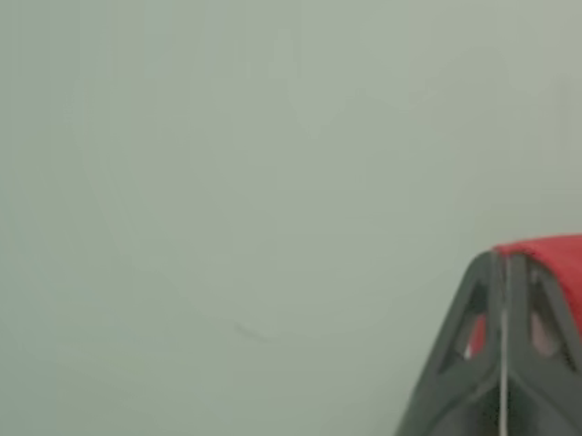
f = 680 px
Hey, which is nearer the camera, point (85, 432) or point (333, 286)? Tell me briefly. Of point (85, 432) and point (333, 286), the lower depth value goes to point (333, 286).
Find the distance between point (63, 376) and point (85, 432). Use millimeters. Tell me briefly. Point (85, 432) lies at a distance from point (63, 376) of about 78 mm.
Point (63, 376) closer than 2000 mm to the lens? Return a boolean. true
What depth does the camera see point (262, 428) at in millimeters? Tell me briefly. Measured from the camera, point (262, 428) is 680 mm away.
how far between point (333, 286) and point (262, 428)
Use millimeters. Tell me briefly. Point (333, 286) and point (262, 428) are 194 mm apart.
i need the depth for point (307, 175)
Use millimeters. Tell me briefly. Relative to the camera, point (307, 175) sits at a depth of 502 mm.
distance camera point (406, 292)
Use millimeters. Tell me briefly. Looking through the camera, point (406, 292) is about 556 mm away.
